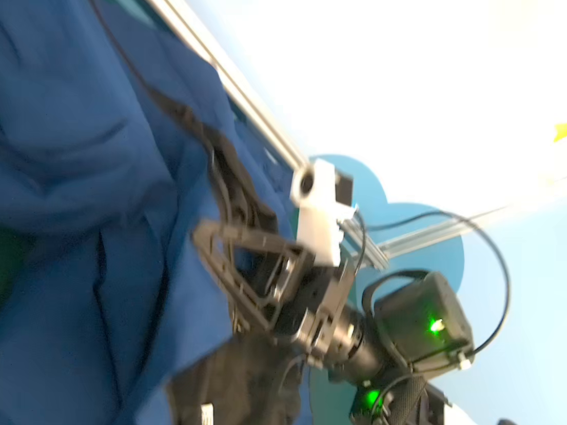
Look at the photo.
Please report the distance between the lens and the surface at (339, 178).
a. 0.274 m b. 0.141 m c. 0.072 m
a.
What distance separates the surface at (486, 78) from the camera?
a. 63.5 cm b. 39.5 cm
a.
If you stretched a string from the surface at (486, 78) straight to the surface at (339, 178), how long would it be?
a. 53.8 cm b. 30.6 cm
a.
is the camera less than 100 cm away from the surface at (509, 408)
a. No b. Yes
b.
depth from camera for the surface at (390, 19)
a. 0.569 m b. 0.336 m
a.
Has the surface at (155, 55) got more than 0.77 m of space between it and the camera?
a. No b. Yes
a.
